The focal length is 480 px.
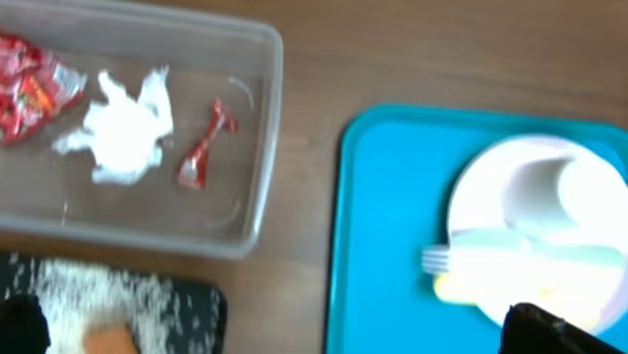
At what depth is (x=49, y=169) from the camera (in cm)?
43.7

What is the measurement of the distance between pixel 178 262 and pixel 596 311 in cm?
38.9

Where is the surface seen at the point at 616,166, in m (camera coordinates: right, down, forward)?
(0.298, -0.011, 0.499)

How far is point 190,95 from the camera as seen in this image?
461 mm

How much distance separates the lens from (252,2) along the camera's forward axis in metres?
0.479

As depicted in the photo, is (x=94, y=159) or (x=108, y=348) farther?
(x=94, y=159)

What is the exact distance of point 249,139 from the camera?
463mm

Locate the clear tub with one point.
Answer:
(261,148)

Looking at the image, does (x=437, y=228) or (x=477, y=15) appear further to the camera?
(x=477, y=15)

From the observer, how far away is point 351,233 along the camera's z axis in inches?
18.25

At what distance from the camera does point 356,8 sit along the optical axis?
1.614 ft

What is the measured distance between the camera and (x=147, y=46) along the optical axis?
42.8cm

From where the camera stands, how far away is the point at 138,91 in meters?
0.453

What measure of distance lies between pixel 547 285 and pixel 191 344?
330mm

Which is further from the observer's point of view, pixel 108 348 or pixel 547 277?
pixel 547 277

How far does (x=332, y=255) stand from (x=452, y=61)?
23.1 cm

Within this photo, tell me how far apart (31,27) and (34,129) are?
0.305 feet

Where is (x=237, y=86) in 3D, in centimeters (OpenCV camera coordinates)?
(-7.6, -8.9, 46.8)
